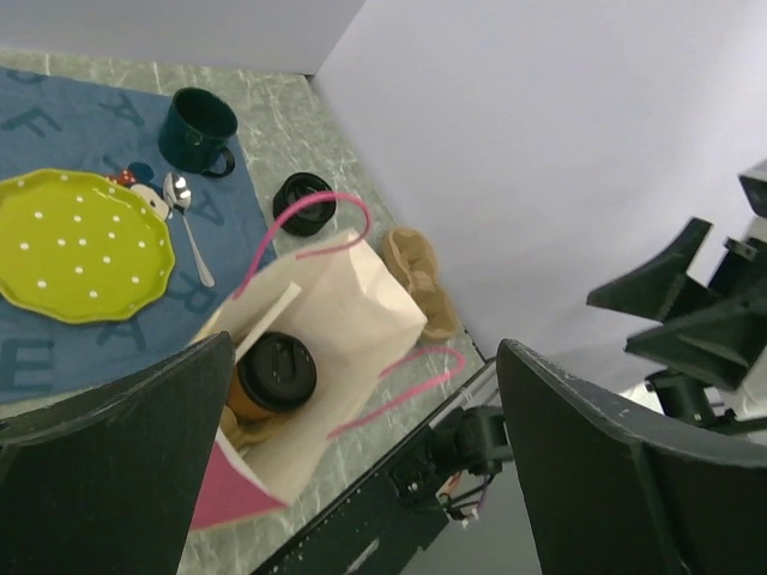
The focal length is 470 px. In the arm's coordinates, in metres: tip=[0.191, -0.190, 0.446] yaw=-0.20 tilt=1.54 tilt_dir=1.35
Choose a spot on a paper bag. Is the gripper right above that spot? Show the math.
Paper bag: at (350, 312)
Spot straight below the gripper: (90, 534)
Offset right in the image ≈ 0.134 m
Offset up in the image ≈ 0.193 m
Image right, in the arm's axes = (cos(yaw), sin(yaw)) = (cos(-0.20), sin(-0.20)) = (0.980, -0.199)
Image up, in the arm's axes = (-sin(yaw), cos(yaw)) = (0.199, 0.980)
Move = offset right × image right + offset up × image up = 0.134 × (0.980, -0.199) + 0.193 × (0.199, 0.980) = (0.170, 0.162) m
Goal = tip + move = (0.191, -0.190) + (0.170, 0.162) = (0.361, -0.028) m
Length of the move = √(0.170² + 0.162²) = 0.235 m
Lined up (within 0.02 m)? 0.235 ≥ 0.02, so no
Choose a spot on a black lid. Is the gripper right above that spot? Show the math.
Black lid: at (278, 370)
Spot straight below the gripper: (90, 534)
Offset right in the image ≈ 0.104 m
Offset up in the image ≈ 0.152 m
Image right, in the arm's axes = (cos(yaw), sin(yaw)) = (cos(-0.20), sin(-0.20)) = (0.980, -0.199)
Image up, in the arm's axes = (-sin(yaw), cos(yaw)) = (0.199, 0.980)
Move = offset right × image right + offset up × image up = 0.104 × (0.980, -0.199) + 0.152 × (0.199, 0.980) = (0.132, 0.128) m
Goal = tip + move = (0.191, -0.190) + (0.132, 0.128) = (0.323, -0.062) m
Length of the move = √(0.132² + 0.128²) = 0.184 m
Lined up (within 0.02 m)? 0.184 ≥ 0.02, so no
